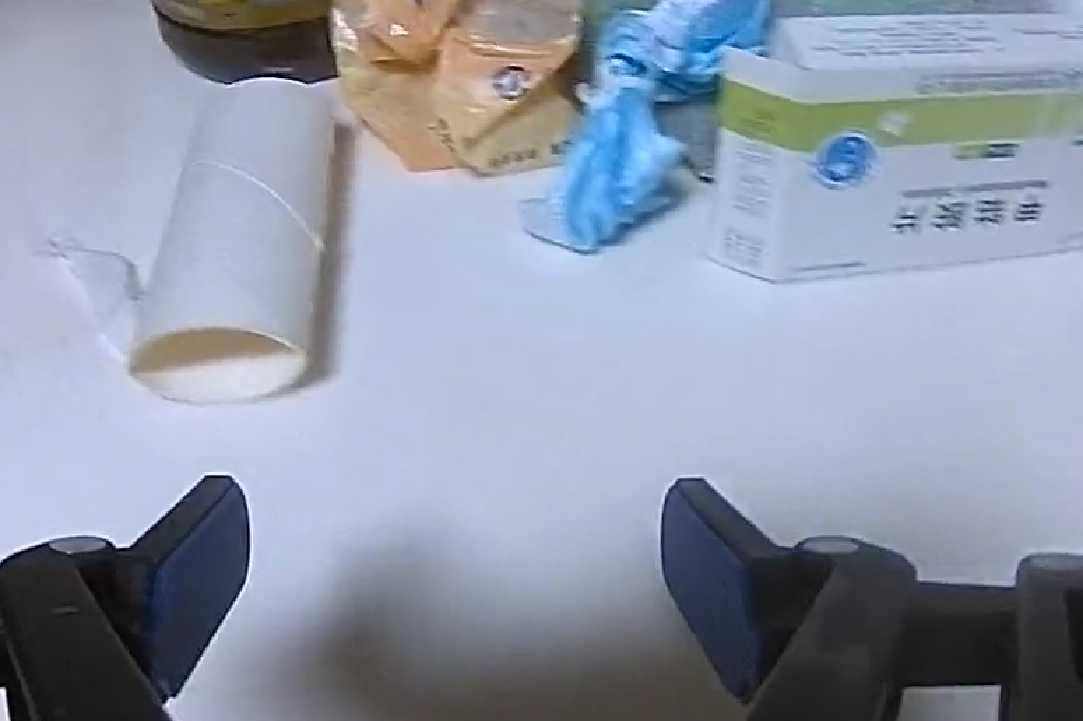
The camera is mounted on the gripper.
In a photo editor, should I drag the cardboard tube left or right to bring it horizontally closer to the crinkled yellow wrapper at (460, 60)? Right.
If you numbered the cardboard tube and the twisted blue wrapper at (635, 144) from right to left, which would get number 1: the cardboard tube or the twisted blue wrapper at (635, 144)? The twisted blue wrapper.
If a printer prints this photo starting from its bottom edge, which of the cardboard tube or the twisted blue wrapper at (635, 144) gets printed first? The cardboard tube.
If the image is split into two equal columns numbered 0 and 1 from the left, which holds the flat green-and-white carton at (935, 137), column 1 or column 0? Column 1.
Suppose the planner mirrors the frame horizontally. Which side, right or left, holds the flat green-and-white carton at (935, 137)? Left.
